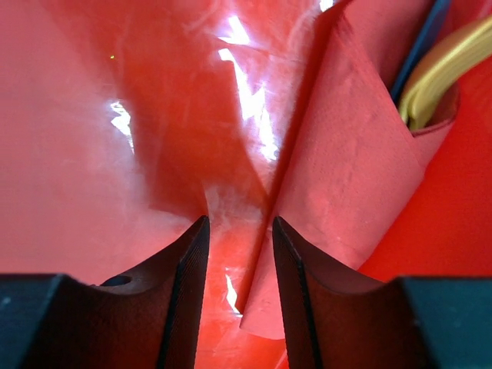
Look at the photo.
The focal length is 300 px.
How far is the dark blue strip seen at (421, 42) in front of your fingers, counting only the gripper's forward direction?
3.6cm

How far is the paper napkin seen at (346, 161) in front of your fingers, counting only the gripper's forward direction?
0.9cm

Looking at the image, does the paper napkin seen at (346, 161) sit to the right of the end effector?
yes

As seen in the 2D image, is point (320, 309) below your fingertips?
yes

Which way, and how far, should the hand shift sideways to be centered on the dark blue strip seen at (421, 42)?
7.2cm right

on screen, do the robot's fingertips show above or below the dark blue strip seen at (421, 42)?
below

